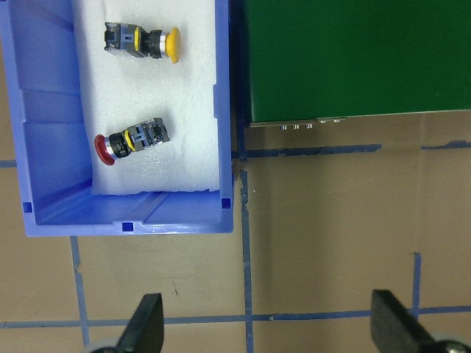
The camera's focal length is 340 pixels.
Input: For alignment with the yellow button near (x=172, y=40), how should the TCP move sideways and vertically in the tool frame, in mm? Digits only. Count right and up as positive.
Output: (-85, +186)
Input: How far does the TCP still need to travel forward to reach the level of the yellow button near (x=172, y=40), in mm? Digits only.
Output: 239
